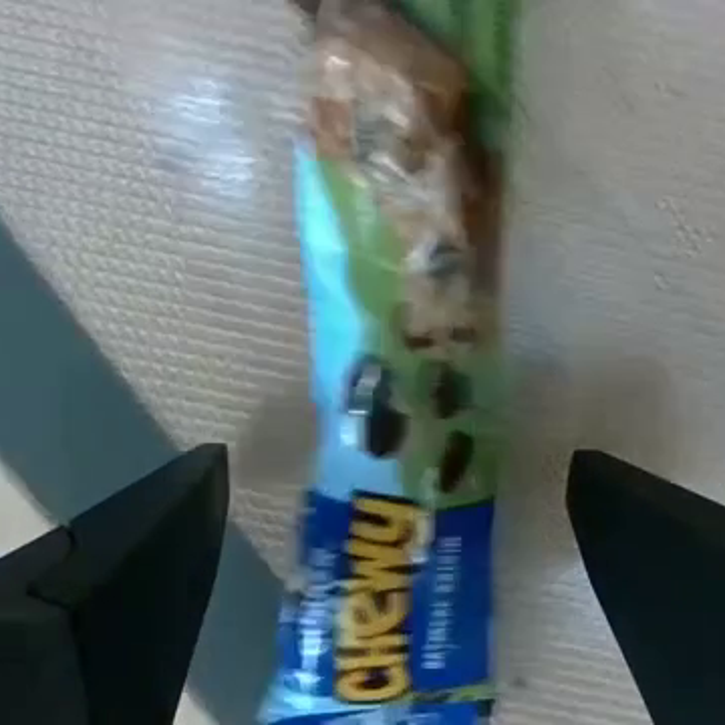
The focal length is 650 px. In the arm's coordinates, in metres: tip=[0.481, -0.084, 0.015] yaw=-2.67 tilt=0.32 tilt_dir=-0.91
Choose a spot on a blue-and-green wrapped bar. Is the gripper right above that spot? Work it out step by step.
Blue-and-green wrapped bar: at (399, 403)
Going straight down, the gripper lands at: (413, 481)
Error right in the image ≈ -0.002 m
Error up in the image ≈ 0.013 m
Image right, in the arm's axes = (cos(yaw), sin(yaw)) = (cos(-2.67), sin(-2.67)) = (-0.891, -0.454)
Image up, in the arm's axes = (-sin(yaw), cos(yaw)) = (0.454, -0.891)
Move = error right × image right + error up × image up = -0.002 × (-0.891, -0.454) + 0.013 × (0.454, -0.891) = (0.008, -0.011) m
New position = tip + move = (0.481, -0.084) + (0.008, -0.011) = (0.489, -0.095) m
Length of the move = √(0.008² + (-0.011)²) = 0.014 m
Lined up (within 0.02 m)? 0.014 < 0.02, so yes
